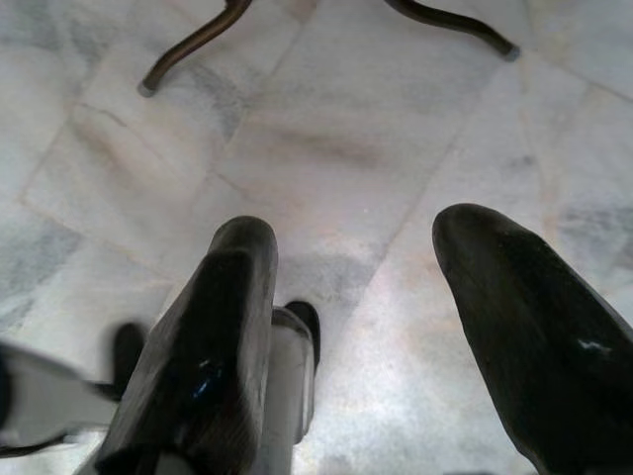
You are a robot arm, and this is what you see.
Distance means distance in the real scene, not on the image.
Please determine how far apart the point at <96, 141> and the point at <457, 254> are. The segment joining the point at <96, 141> and the point at <457, 254> has a length of 75.1 cm.
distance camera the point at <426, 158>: The distance from the camera to the point at <426, 158> is 65.7 cm.
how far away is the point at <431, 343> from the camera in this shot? Looking through the camera, the point at <431, 343> is about 62.4 cm away.
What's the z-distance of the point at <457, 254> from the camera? Seen from the camera, the point at <457, 254> lies at a depth of 8.8 cm.
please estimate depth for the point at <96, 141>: In this image, the depth of the point at <96, 141> is roughly 68.8 cm.
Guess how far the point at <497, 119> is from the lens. The camera's distance to the point at <497, 119> comes out to 65.9 cm.
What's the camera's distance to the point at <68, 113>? The image puts the point at <68, 113> at a depth of 69.7 cm.
